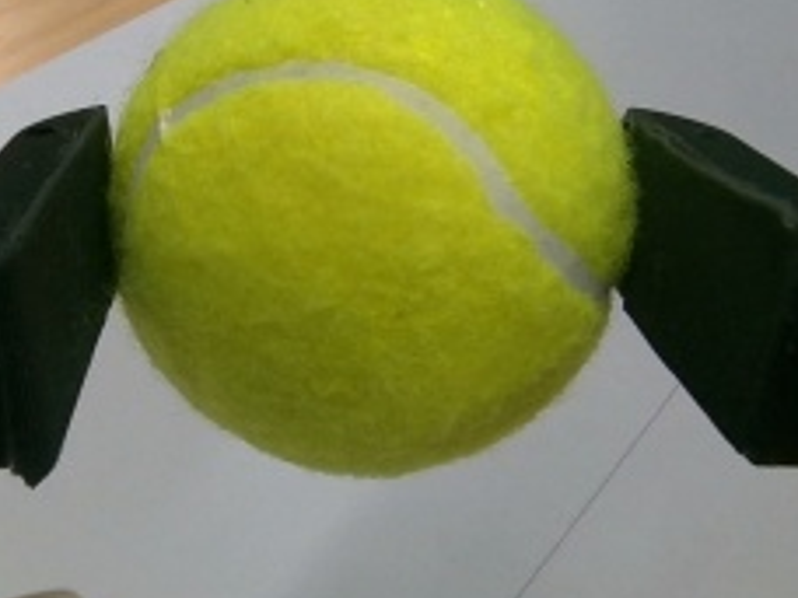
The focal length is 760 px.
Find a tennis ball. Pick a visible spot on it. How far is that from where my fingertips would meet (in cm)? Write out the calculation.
Where the fingertips would meet: pixel (348, 195), depth ≈ 10.8 cm
Tennis ball: pixel (372, 194), depth ≈ 8.5 cm
Ahead = object depth - fingertip depth = 8.5 - 10.8 = -2.3 cm
Right of the fingertips ≈ 0.2 cm
Down from the fingertips ≈ 0.1 cm
Distance = sqrt(ahead^2 + right^2 + down^2) = sqrt((-2.3)^2 + 0.2^2 + 0.1^2) = 2.3 cm
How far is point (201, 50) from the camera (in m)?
0.093
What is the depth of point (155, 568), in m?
0.232
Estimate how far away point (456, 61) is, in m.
0.087
